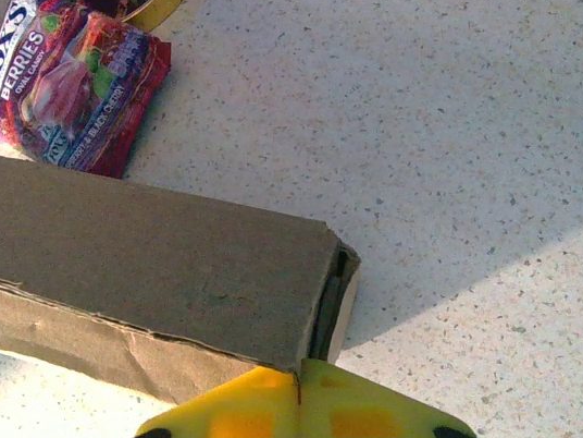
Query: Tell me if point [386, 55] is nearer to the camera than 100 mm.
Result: no
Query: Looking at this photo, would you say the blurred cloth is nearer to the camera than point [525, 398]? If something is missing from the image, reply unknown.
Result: unknown
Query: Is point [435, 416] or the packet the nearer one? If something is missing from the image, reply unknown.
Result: point [435, 416]
